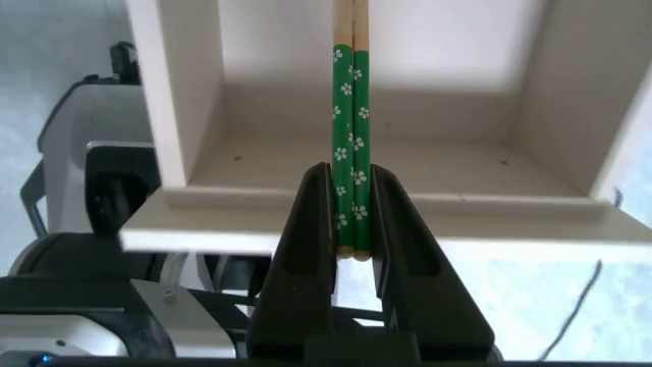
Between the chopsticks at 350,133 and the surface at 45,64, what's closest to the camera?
chopsticks at 350,133
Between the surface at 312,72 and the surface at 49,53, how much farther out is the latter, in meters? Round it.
0.33
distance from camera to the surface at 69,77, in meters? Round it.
0.70
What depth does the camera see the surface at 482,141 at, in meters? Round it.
0.39
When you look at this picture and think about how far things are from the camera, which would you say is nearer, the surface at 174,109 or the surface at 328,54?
surface at 174,109
